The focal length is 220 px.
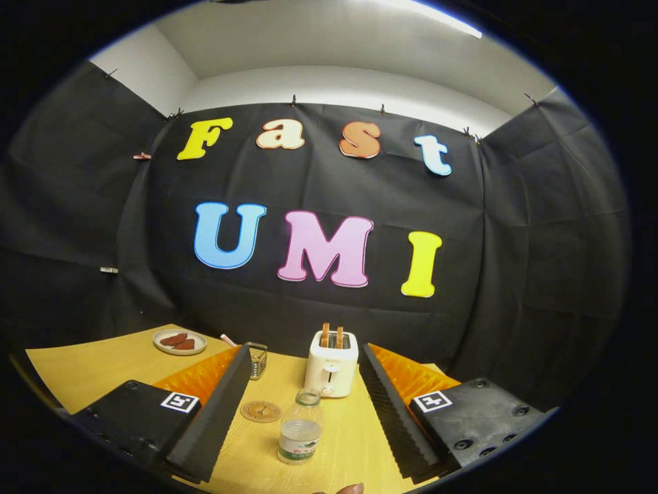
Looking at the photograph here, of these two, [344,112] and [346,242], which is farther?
[344,112]

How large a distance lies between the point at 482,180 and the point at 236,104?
150.0 cm

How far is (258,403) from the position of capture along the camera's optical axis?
0.362 meters

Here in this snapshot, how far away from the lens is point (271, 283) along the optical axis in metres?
0.811

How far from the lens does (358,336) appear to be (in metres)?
0.785

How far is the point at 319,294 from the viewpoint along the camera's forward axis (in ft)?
2.642

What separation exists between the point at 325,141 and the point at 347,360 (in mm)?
978

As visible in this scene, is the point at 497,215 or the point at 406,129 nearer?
the point at 497,215

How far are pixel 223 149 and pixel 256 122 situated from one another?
0.242 metres

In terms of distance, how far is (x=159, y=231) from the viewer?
0.851 m

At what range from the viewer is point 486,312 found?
747 mm

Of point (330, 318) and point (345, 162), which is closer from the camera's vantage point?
point (330, 318)

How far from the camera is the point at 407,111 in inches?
40.73

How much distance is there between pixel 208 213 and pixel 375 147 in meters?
0.831

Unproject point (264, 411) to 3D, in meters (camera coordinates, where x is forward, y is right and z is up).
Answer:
(0.332, -0.124, -0.393)

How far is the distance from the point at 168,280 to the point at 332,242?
0.757m

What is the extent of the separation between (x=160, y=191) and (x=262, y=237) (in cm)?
66.7

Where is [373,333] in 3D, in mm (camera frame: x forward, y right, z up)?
(789, 177, -373)

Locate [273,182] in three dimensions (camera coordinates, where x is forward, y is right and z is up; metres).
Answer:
(0.886, -0.229, 0.310)

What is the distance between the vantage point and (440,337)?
789mm

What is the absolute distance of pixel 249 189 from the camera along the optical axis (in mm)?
880
